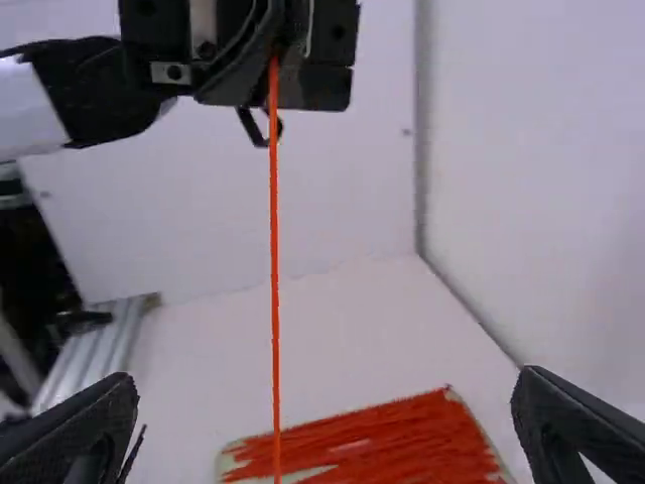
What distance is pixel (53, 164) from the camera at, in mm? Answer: 721 mm
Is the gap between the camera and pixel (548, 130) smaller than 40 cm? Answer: no
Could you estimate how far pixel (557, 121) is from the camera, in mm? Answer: 506 mm
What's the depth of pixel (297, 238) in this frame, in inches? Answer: 35.5 in
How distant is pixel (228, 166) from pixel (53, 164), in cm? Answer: 31.4 cm
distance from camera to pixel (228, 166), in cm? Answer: 79.3 cm
